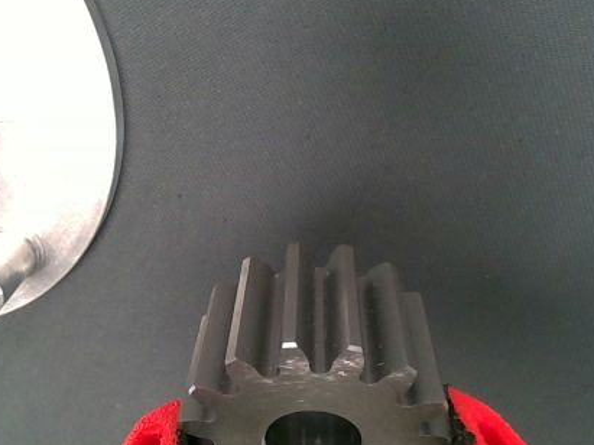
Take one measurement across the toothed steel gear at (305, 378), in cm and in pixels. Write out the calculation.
True size ≈ 3.7 cm
Edge pixels: (190, 378), (438, 378)
Size in pixels = 438 − 190 = 248 px
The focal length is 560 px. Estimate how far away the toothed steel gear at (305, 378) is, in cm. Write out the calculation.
Depth = focal length × true size / size in pixels = 560 × 3.7 / 248 = 8.4 cm
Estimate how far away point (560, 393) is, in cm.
18.4
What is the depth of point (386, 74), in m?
0.139
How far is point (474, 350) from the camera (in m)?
0.178
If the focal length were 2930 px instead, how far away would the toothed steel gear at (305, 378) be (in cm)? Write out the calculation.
Depth = focal length × true size / size in pixels = 2930 × 3.7 / 248 = 43.7 cm
